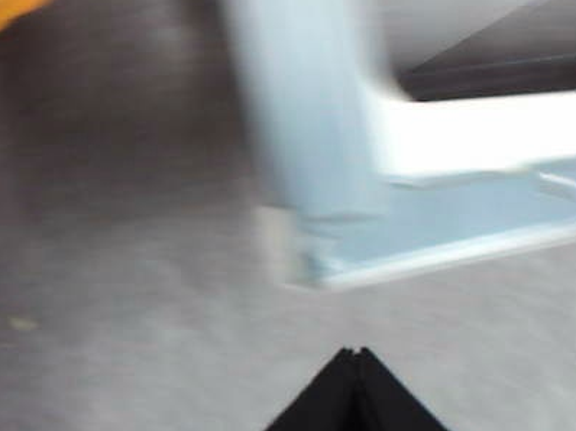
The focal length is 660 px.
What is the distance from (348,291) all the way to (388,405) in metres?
0.106

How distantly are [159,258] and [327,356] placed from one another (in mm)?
60

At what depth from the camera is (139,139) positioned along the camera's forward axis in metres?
0.182

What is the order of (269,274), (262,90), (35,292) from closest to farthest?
(262,90)
(35,292)
(269,274)

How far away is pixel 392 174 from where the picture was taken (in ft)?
0.524

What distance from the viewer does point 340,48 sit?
15.7cm

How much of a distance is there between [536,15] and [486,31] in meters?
0.026

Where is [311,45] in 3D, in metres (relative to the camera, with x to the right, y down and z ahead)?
(0.006, -0.039, 0.154)

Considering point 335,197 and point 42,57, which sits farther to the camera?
point 42,57

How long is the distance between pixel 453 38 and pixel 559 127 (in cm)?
6.0

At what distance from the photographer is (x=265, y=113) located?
0.148 meters

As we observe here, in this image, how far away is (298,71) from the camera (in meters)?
0.152

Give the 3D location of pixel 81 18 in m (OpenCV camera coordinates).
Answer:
(-0.053, -0.051, 0.178)

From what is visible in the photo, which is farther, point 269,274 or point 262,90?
point 269,274

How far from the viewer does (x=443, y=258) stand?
0.536 feet

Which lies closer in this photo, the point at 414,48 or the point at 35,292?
the point at 35,292

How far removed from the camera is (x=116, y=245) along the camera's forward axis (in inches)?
7.04

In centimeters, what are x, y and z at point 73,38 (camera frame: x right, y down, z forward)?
(-5.4, -4.5, 17.7)

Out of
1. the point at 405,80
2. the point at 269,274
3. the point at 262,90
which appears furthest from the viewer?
the point at 405,80

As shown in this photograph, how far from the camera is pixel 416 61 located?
22.0 centimetres

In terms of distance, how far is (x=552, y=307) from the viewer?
0.244 metres

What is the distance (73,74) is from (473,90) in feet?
0.433
